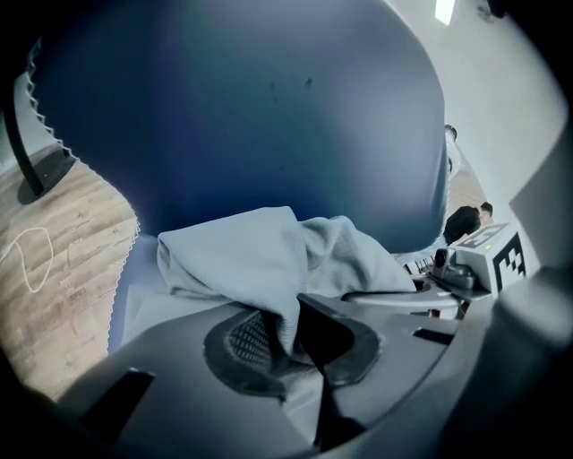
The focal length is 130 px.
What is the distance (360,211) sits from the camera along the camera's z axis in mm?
164

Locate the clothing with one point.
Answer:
[259,256]

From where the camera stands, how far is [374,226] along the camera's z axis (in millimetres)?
178

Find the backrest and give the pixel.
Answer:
[250,108]
